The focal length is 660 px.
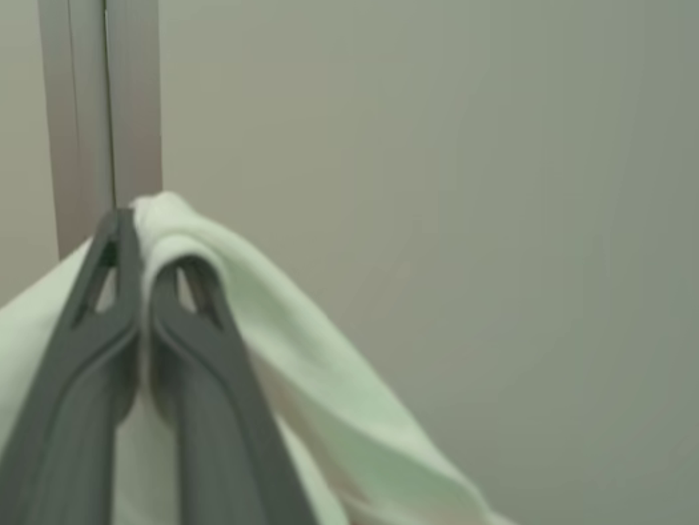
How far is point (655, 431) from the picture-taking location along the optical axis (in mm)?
436

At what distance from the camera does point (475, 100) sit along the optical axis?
1.187 ft

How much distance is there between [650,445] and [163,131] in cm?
33.1

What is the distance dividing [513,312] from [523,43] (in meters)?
0.146

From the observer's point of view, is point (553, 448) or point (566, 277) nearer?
point (566, 277)

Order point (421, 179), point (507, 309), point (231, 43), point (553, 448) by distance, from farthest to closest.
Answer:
1. point (553, 448)
2. point (507, 309)
3. point (421, 179)
4. point (231, 43)

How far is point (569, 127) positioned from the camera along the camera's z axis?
371 millimetres

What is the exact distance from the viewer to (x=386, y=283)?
1.291 ft

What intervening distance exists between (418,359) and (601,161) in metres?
0.143

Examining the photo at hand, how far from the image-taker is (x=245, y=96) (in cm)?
34.9

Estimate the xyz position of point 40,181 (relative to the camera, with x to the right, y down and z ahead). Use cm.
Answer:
(-18.0, -4.7, 35.6)

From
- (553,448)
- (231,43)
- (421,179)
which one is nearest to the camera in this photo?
(231,43)

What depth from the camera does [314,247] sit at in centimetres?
38.3

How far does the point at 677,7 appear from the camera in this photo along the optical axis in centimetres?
35.4

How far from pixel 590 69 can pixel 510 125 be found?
0.045m

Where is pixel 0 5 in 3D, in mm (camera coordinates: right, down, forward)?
(-190, -144, 319)

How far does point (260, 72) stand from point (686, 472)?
0.335m

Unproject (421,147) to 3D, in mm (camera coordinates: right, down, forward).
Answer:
(37, -62, 368)

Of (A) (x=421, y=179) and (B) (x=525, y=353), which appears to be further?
(B) (x=525, y=353)

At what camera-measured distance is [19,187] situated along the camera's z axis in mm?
355

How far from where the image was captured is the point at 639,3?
35.2 cm

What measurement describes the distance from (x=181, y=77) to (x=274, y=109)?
0.054 m

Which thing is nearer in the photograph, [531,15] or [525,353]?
[531,15]
